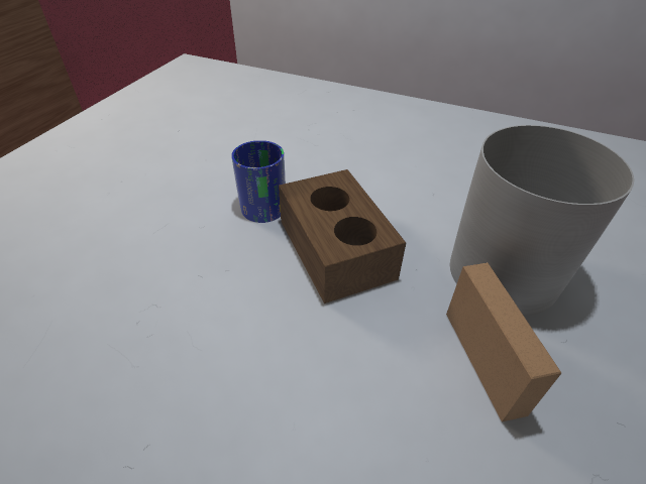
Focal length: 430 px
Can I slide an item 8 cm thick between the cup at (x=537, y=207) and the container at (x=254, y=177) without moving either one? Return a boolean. True
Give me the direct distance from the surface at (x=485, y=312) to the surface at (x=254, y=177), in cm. 22
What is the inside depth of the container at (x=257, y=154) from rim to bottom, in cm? 6
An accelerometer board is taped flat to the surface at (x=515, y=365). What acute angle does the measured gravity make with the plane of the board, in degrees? 0
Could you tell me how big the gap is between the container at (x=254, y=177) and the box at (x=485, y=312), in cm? 18
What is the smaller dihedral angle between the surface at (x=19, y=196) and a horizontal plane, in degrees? 0
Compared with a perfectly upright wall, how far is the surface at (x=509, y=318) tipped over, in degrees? 90
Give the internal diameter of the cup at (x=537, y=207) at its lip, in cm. 10
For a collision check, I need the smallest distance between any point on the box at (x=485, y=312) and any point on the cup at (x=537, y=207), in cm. 1
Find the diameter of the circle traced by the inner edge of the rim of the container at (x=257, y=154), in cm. 4
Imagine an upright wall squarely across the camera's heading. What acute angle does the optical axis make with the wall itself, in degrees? 46
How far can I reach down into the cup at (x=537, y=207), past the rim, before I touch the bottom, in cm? 11
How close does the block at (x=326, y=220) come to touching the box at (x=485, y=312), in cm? 5
